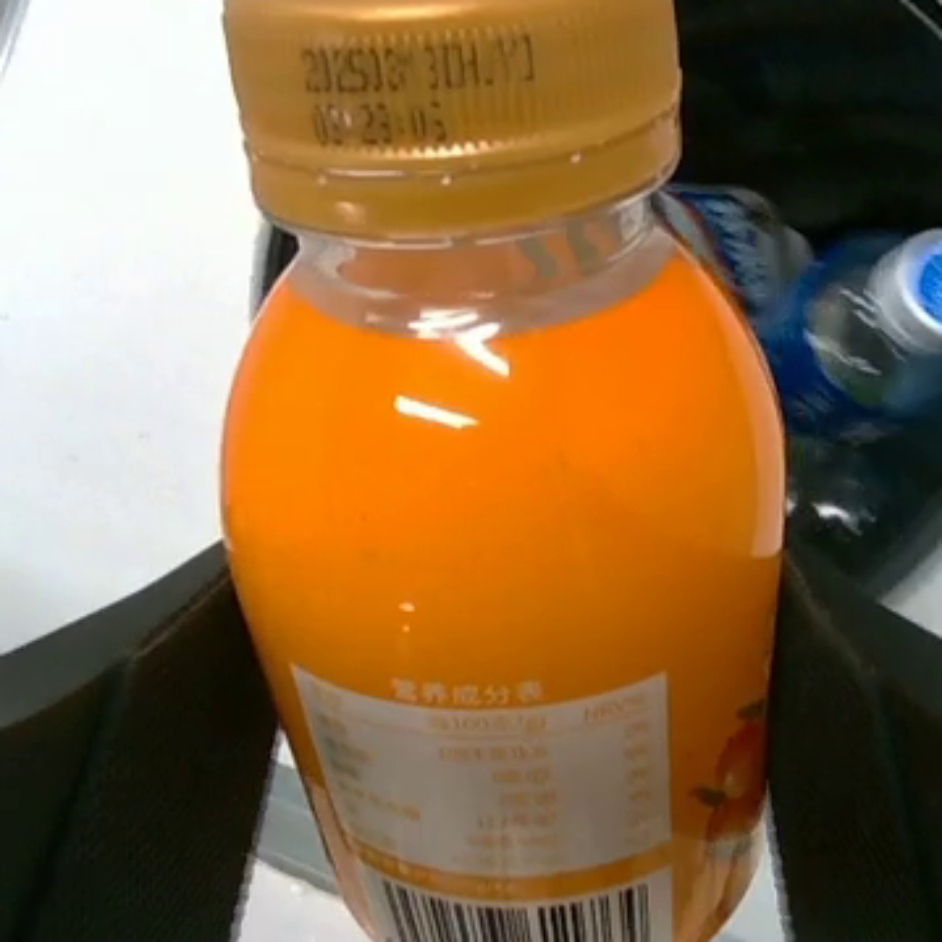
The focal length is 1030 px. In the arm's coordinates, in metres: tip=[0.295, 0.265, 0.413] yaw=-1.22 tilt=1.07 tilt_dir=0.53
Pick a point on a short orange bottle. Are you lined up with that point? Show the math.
Short orange bottle: at (505, 533)
Going straight down, the gripper lands at: (524, 531)
Offset right in the image: about 0.016 m
Offset up in the image: about -0.003 m
Image right, in the arm's axes = (cos(yaw), sin(yaw)) = (cos(-1.22), sin(-1.22)) = (0.344, -0.939)
Image up, in the arm's axes = (-sin(yaw), cos(yaw)) = (0.939, 0.344)
Move = offset right * image right + offset up * image up = 0.016 * (0.344, -0.939) + (-0.003) * (0.939, 0.344) = (0.003, -0.016) m
Goal = tip + move = (0.295, 0.265) + (0.003, -0.016) = (0.298, 0.249) m
Distance to move = sqrt(0.003^2 + (-0.016)^2) = 0.016 m
Lined up (within 0.02 m)? 0.016 < 0.02, so yes
